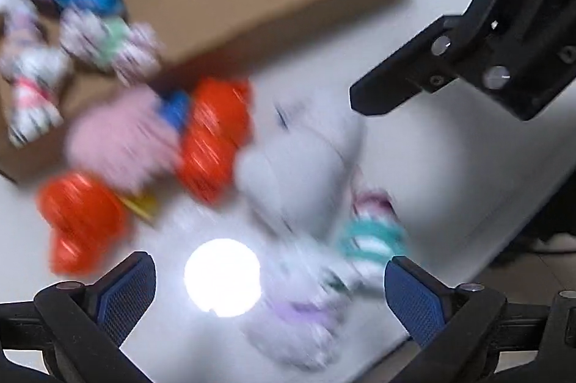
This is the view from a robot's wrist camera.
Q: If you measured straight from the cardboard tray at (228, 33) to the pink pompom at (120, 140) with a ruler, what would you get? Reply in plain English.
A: That's roughly 8.4 centimetres.
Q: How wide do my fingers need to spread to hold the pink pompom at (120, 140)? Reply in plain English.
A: I'd say 5.2 centimetres.
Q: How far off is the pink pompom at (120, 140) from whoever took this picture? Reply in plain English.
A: 22.2 centimetres from the camera.
